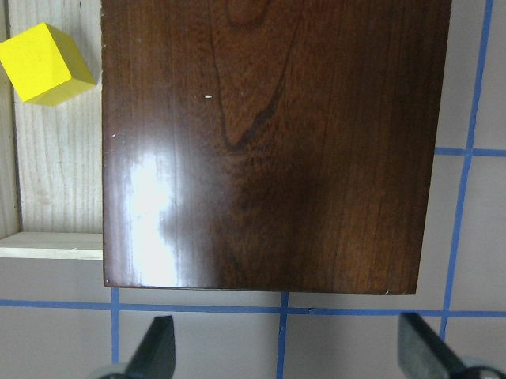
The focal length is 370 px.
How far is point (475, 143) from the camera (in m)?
0.508
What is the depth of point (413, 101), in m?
0.284
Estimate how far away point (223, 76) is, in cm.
27.5
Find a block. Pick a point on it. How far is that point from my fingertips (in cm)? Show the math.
Where the fingertips would meet: at (283, 322), depth ≈ 16.0 cm
Block: at (43, 62), depth ≈ 30.5 cm
Ahead = object depth − fingertip depth = 30.5 − 16.0 = 14.5 cm
Right of the fingertips ≈ -18.9 cm
Down from the fingertips ≈ -16.5 cm
Straight-line distance = √(ahead² + right² + down²) = √(14.5² + (-18.9)² + (-16.5)²) = 29.0 cm
